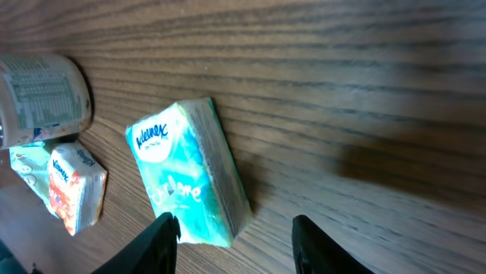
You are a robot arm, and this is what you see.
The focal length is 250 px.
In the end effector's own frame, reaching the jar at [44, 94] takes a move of 13.7 cm left, 2.7 cm up and 9.4 cm forward.
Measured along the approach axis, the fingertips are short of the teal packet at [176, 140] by 3.3 cm.
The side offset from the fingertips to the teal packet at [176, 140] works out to 3.0 cm left.
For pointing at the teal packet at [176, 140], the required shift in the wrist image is up.
